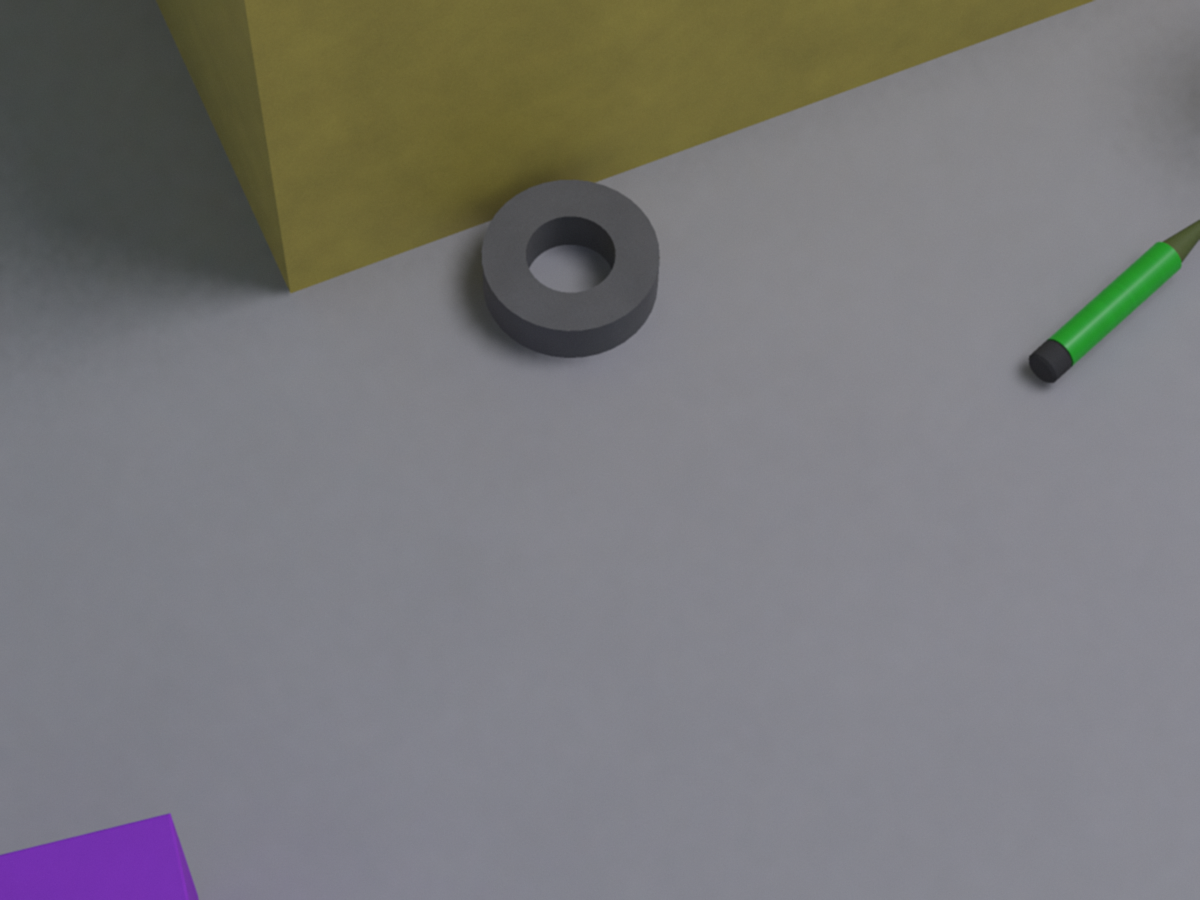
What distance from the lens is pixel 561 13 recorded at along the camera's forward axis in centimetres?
92.9

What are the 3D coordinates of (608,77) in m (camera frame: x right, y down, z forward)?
(0.003, -0.130, 0.974)

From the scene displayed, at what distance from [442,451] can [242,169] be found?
0.129 metres

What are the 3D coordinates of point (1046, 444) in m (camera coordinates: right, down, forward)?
(0.157, -0.002, 0.980)

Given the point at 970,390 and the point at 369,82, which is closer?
the point at 369,82

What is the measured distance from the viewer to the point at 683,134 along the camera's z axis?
102.6 cm

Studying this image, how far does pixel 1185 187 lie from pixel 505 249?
25.4 cm

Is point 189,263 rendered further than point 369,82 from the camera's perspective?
Yes

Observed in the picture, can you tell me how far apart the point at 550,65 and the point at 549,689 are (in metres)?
0.212

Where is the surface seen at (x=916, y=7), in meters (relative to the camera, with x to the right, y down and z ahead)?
(0.116, -0.162, 1.021)

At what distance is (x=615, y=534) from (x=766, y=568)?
53 mm

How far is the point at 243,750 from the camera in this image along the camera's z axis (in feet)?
3.021

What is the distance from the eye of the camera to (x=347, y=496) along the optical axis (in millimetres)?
966

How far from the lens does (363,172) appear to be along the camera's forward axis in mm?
959

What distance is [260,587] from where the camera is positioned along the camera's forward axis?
0.949 meters

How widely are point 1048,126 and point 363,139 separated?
26.8 cm

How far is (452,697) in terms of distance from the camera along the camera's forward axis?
3.054 ft

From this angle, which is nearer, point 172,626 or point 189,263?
point 172,626

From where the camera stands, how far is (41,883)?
820 millimetres

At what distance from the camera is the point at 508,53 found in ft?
3.070

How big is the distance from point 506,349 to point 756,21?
0.478 feet
